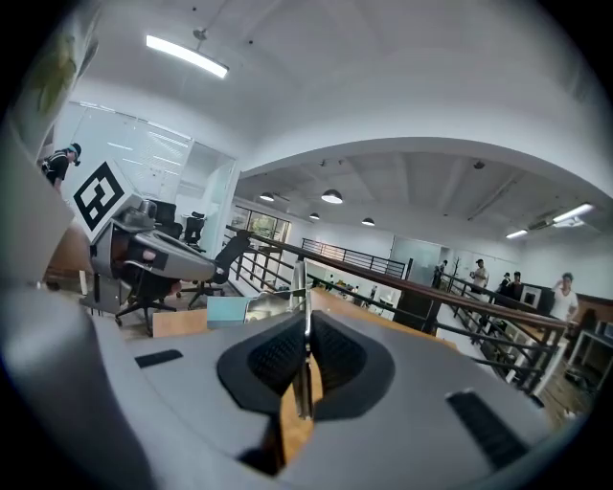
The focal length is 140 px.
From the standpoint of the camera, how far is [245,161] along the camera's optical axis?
257.0 centimetres

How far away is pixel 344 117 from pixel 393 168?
307.1cm

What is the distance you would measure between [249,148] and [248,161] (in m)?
0.327

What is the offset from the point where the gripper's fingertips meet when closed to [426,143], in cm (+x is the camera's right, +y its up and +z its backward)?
(92.8, 83.0, -71.5)

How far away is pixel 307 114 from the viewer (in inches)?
65.49

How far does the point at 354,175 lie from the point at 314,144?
333.7 centimetres

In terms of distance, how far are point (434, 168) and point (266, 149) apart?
13.032 feet

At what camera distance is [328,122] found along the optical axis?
1.411 meters

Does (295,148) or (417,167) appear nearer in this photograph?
(295,148)

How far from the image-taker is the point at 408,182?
384.2cm

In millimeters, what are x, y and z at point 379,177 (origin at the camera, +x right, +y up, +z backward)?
(2230, 2046, -4173)

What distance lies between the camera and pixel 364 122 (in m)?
1.118

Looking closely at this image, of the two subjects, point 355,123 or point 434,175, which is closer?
point 355,123

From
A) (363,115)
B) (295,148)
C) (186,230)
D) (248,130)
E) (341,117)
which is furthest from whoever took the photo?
(186,230)

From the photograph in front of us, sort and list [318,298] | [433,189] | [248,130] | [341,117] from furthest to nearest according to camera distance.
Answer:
[433,189] > [248,130] > [341,117] > [318,298]

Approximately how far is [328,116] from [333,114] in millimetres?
82

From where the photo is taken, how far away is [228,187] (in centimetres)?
247.2

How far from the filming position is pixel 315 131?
1506mm

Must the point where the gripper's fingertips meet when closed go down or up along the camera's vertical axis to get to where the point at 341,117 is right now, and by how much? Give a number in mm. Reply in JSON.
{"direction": "up", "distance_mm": 1439}

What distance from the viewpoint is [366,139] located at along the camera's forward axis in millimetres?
1086

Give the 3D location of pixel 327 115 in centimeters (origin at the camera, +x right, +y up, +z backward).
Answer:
(20.3, 155.8, -144.4)

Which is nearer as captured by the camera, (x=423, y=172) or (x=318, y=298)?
(x=318, y=298)

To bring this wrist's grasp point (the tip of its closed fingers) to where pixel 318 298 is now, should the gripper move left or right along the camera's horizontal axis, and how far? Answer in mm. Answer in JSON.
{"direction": "right", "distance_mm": 58}

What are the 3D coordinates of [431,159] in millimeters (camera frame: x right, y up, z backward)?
(2865, 1935, -2537)

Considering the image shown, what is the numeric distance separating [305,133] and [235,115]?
1801 mm

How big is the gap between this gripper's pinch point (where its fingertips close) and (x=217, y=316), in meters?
0.509

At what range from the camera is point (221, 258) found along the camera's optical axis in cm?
171.3
